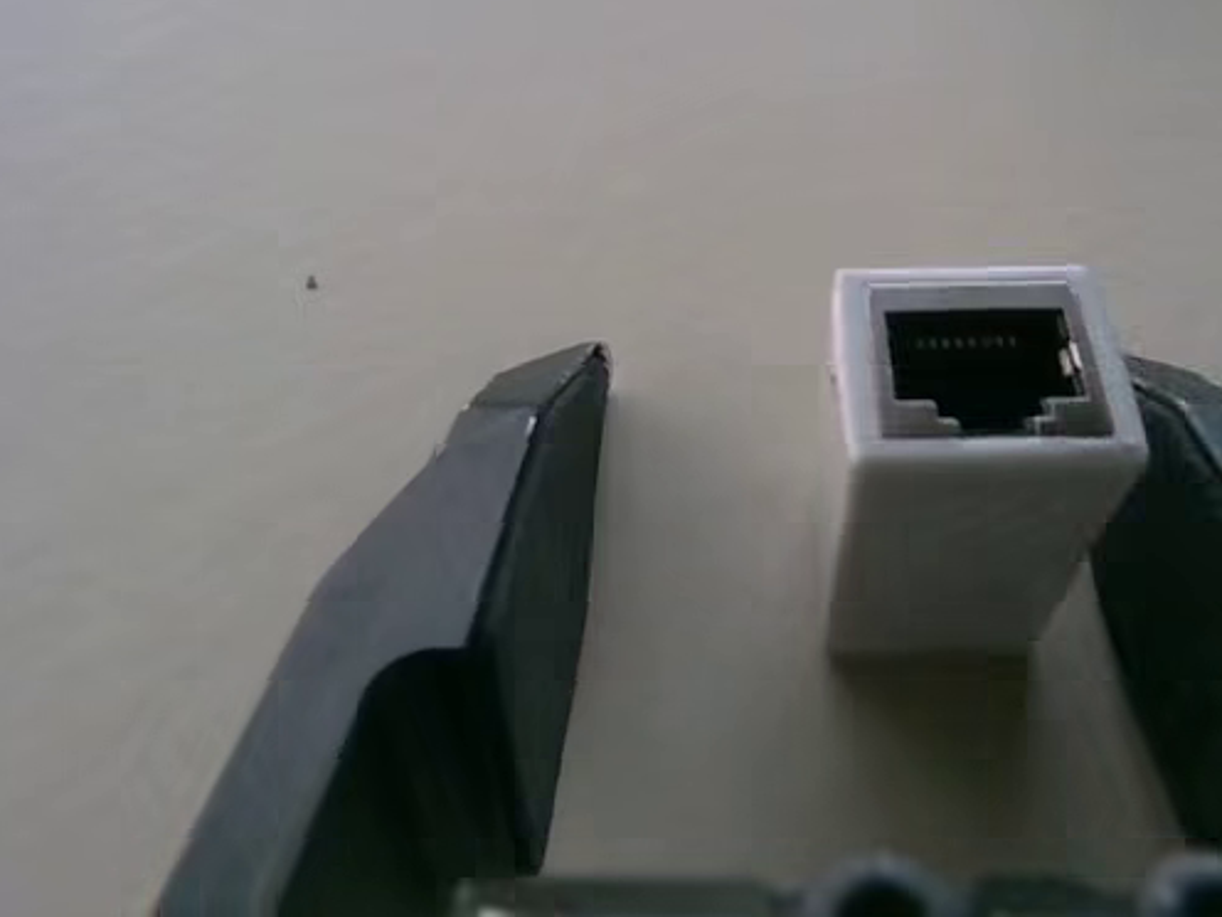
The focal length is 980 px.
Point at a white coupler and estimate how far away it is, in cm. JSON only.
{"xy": [979, 449], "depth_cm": 7.1}
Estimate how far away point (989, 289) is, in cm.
8.0
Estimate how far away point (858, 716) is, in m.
0.090
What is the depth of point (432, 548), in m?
0.066
